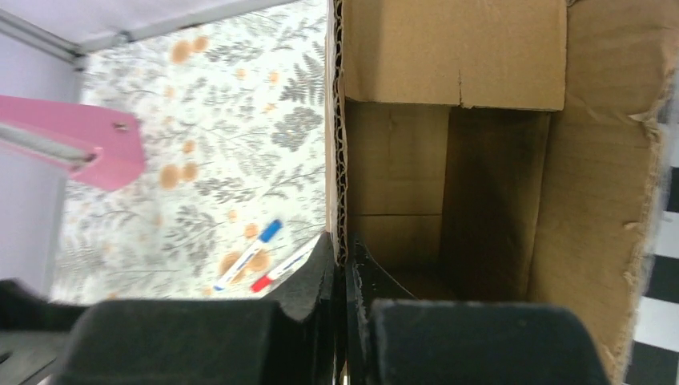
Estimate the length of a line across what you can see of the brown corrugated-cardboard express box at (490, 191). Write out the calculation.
Physical size ≈ 12.0 cm
Endpoints: (328, 191), (655, 191)
Size in the image = 655 - 328 = 327 px
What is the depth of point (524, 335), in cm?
3.2
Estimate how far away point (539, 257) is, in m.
0.17
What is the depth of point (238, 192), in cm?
46.6
